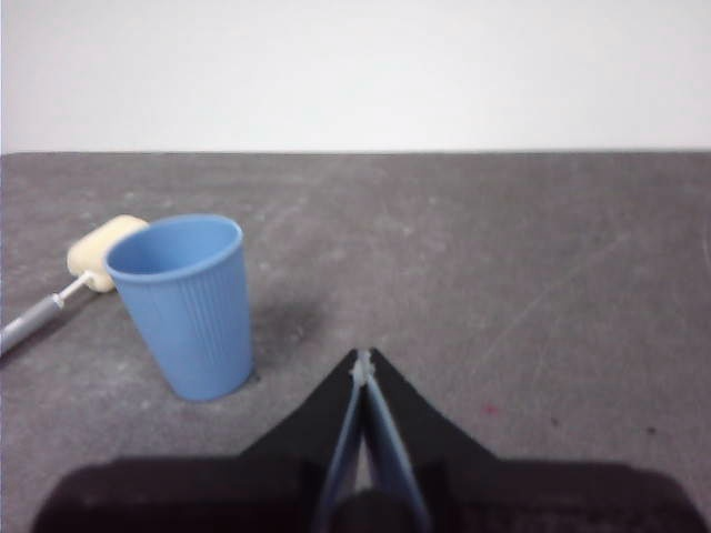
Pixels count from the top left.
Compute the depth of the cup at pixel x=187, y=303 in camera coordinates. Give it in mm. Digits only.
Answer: 263
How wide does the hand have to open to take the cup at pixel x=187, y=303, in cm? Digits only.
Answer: 6.5
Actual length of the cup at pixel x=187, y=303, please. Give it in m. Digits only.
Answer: 0.119
